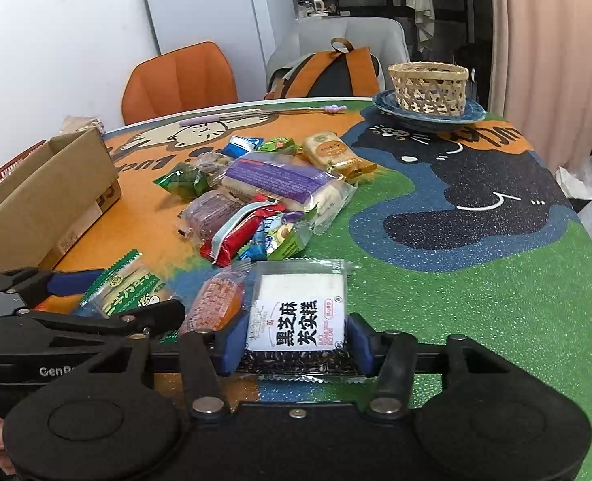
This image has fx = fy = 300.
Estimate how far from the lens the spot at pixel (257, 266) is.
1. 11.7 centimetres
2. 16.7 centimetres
2.
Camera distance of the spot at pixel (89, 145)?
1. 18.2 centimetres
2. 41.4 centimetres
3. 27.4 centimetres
3.
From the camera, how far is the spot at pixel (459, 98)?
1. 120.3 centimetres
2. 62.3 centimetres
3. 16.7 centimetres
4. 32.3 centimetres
4.
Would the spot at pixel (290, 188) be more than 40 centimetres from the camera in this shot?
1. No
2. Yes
1.
